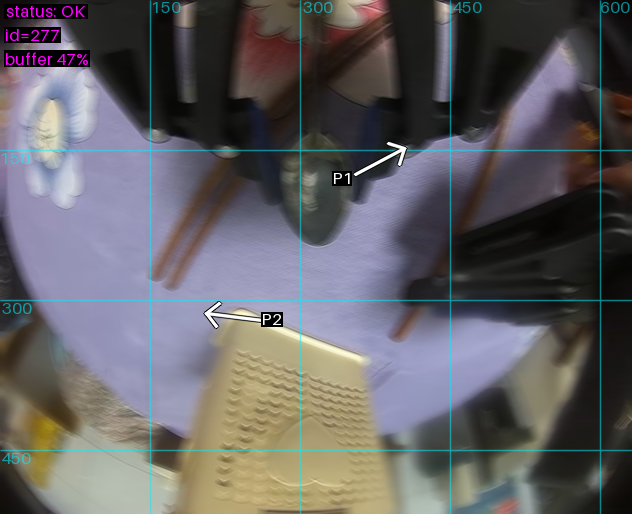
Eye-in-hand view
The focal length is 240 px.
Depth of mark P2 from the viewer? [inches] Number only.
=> 6.9
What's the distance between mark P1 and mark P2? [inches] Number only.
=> 6.9
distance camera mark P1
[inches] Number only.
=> 2.9
